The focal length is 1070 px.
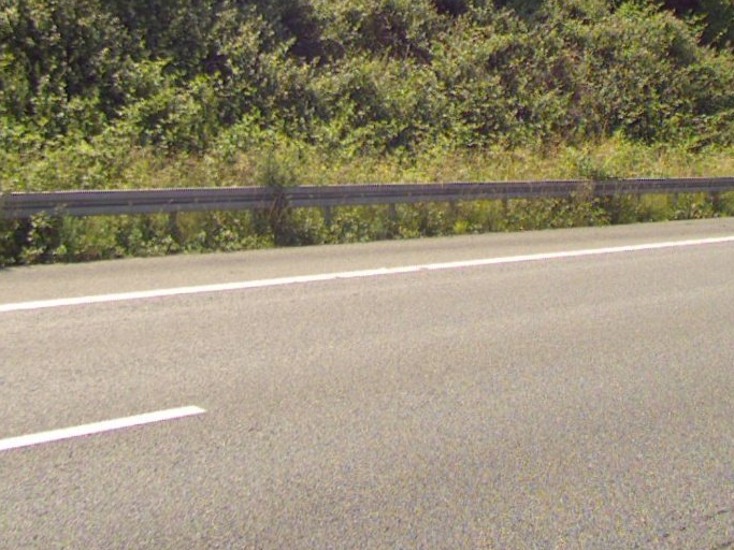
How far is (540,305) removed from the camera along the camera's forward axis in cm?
972

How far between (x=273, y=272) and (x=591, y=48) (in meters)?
18.8

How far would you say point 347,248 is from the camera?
14.5 metres

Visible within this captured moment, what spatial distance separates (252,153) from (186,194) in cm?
384

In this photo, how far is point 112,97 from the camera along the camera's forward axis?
1777 cm

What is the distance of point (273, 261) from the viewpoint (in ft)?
42.1

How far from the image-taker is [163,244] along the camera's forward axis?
13.7m

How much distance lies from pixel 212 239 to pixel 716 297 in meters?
6.96

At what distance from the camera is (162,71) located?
1925 cm

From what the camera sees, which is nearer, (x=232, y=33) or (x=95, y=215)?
(x=95, y=215)

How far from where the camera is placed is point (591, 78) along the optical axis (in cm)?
2788

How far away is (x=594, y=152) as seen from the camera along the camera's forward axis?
953 inches

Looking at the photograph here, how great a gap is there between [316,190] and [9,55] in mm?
5637

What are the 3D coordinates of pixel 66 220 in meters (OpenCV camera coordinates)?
(-3.60, -0.63, 12.77)

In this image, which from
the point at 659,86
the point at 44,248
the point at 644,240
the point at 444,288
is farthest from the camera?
the point at 659,86

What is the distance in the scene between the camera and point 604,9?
29509 mm

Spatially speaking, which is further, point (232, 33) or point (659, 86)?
point (659, 86)

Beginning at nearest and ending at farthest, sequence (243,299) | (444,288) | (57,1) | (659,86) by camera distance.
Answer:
(243,299)
(444,288)
(57,1)
(659,86)

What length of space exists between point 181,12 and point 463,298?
486 inches

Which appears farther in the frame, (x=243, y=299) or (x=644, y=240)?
(x=644, y=240)

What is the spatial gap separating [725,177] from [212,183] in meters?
12.3

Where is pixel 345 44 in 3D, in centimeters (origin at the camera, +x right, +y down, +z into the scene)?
(-47, -484, 2296)

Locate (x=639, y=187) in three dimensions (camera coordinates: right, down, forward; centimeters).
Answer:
(537, -166, 2097)
